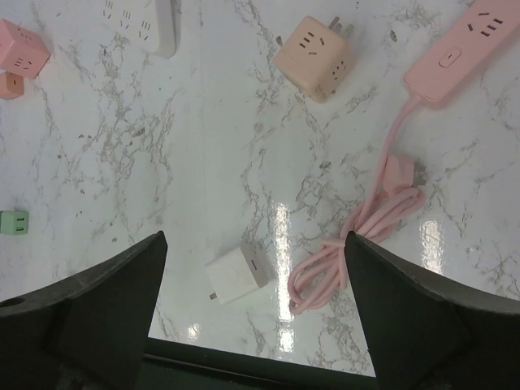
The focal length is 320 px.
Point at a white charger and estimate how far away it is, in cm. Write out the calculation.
Pixel: (237, 275)
Edges: (212, 287), (259, 261)
Span in the image = √((259 − 212)² + (287 − 261)²) = 54 px
Actual span ≈ 6.3 cm
Depth = focal length × actual span ÷ span in the image = 320 × 6.3 ÷ 54 = 37.3 cm
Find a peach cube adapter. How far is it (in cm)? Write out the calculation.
Pixel: (317, 57)
Edges: (289, 37), (342, 79)
Span in the image = √((342 − 289)² + (79 − 37)²) = 68 px
Actual span ≈ 7.1 cm
Depth = focal length × actual span ÷ span in the image = 320 × 7.1 ÷ 68 = 33.4 cm
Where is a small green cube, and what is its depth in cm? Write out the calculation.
Pixel: (12, 221)
Edges: (14, 210), (14, 235)
Span in the image = 235 − 210 = 25 px
Actual span ≈ 4.3 cm
Depth = focal length × actual span ÷ span in the image = 320 × 4.3 ÷ 25 = 55.0 cm
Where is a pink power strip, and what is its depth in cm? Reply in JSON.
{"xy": [463, 53], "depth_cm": 28.0}
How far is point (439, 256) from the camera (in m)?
0.31
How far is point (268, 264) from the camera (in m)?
0.38
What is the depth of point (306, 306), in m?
0.32
